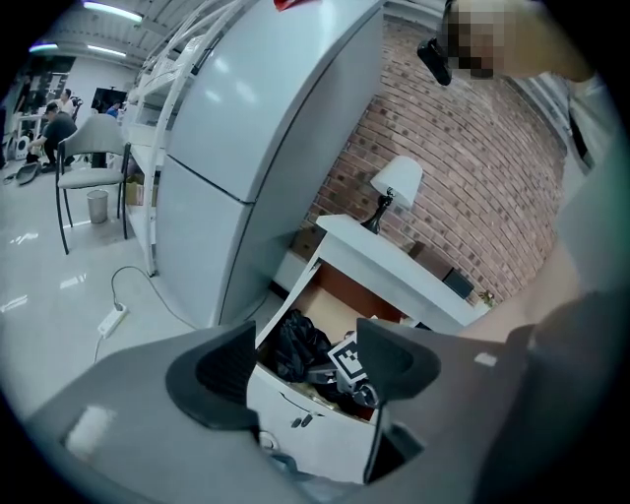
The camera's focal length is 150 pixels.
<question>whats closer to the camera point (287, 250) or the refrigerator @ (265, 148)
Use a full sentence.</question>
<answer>Of point (287, 250) and the refrigerator @ (265, 148), the shallower in depth is the refrigerator @ (265, 148).</answer>
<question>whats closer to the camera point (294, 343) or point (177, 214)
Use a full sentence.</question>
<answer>Of point (294, 343) and point (177, 214), the shallower in depth is point (294, 343).</answer>
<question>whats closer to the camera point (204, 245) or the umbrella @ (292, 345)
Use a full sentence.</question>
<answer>Of point (204, 245) and the umbrella @ (292, 345), the shallower in depth is the umbrella @ (292, 345).</answer>
